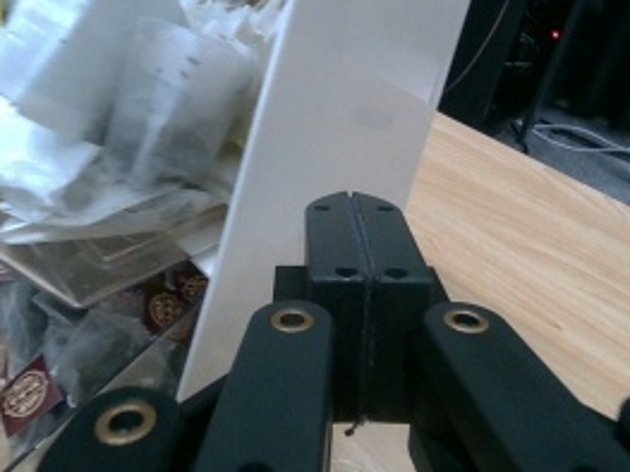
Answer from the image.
Estimate depth: point (111, 118). (Unit: centimetres) Format: JSON

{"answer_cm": 11.4}

Please tell me the depth of point (104, 221) as seen from the camera. (Unit: centimetres) Format: JSON

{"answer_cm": 12.2}

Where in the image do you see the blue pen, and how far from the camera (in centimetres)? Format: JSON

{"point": null, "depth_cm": null}

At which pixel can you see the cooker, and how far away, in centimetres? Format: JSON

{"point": null, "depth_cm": null}

Tell me the distance between point (235, 341) and the white side wall seen at (353, 109). (Unit: centimetres) Format: JSON

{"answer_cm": 8.4}

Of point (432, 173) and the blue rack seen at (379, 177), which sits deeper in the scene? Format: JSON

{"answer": null}

